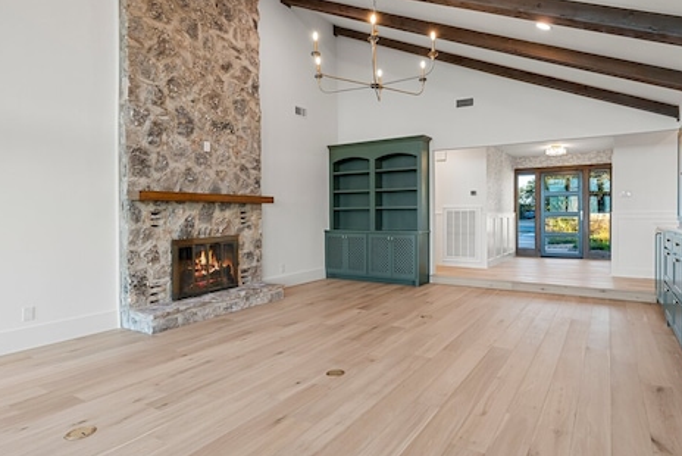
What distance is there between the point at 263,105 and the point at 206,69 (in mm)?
1068

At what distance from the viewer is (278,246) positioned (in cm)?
624

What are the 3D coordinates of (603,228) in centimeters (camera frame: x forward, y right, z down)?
(825, 609, 1)

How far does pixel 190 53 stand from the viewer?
15.9 ft

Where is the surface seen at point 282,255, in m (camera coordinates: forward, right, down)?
(6.32, -0.86, 0.41)

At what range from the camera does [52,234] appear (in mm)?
3935

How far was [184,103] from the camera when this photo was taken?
189 inches

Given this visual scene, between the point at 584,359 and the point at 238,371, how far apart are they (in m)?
2.72

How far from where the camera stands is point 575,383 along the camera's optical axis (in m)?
2.56

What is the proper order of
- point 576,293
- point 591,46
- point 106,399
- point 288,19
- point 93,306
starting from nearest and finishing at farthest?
point 106,399 → point 591,46 → point 93,306 → point 576,293 → point 288,19

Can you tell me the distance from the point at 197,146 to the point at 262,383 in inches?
126

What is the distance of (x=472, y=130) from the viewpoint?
5.93m

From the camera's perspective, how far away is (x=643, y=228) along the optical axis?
18.4 ft

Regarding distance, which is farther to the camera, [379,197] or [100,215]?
[379,197]

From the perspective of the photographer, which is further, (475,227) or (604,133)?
(475,227)

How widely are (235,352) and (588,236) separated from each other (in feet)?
27.4

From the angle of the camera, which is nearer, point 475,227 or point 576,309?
point 576,309

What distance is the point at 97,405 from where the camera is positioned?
2689 mm

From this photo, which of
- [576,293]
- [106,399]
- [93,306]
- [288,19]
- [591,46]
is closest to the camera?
[106,399]

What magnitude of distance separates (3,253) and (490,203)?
6.96 metres

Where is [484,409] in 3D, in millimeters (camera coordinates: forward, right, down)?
(2298, 879, 1092)

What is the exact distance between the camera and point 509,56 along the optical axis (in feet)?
15.7

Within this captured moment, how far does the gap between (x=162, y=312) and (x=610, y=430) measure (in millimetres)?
3980
